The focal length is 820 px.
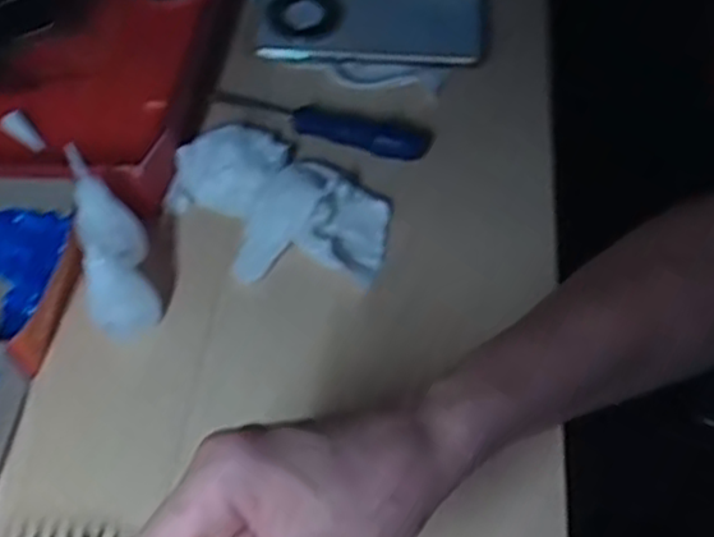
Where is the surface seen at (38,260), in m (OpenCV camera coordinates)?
(-0.187, -0.005, 0.480)

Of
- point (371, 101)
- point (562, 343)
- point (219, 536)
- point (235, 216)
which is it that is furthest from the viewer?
point (371, 101)

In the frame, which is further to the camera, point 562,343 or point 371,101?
point 371,101

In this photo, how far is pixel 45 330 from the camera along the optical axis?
1.478 ft

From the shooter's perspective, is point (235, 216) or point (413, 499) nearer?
point (413, 499)

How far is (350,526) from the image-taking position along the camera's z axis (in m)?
0.284

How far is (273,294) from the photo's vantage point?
1.545 ft

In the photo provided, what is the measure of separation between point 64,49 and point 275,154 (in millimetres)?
209

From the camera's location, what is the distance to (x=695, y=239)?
37.2cm

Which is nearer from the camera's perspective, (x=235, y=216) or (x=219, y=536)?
(x=219, y=536)

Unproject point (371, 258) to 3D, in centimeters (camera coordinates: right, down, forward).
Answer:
(0.8, -0.6, 47.9)

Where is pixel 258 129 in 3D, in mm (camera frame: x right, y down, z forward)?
(-64, -90, 532)

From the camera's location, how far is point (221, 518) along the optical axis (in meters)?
0.283

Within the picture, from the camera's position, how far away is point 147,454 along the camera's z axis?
16.84 inches

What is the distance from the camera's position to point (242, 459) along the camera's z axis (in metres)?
0.283

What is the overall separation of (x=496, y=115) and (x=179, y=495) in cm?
34.9

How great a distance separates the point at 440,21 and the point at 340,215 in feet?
0.601

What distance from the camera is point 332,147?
53.4 cm

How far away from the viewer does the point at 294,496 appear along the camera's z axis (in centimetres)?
28.3

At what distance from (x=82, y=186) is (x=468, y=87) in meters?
0.270

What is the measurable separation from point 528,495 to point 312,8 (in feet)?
1.214

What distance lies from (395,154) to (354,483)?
0.274 metres

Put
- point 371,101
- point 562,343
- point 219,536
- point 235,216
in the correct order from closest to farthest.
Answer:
1. point 219,536
2. point 562,343
3. point 235,216
4. point 371,101
